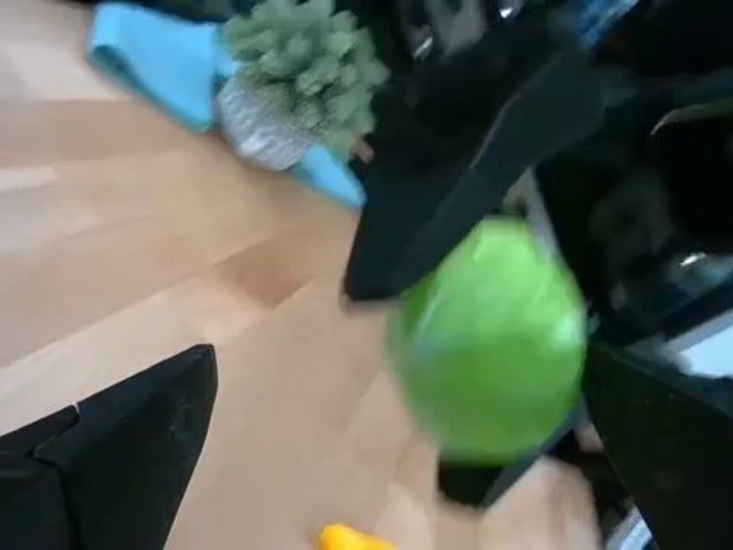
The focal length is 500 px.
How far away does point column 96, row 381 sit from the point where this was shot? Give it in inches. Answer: 8.5 inches
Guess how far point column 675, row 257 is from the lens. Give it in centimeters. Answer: 15.6 centimeters
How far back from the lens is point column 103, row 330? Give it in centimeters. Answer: 23.3 centimeters
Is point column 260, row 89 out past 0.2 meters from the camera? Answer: yes
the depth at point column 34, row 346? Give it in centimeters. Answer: 20.2 centimeters
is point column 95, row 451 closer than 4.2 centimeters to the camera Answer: no
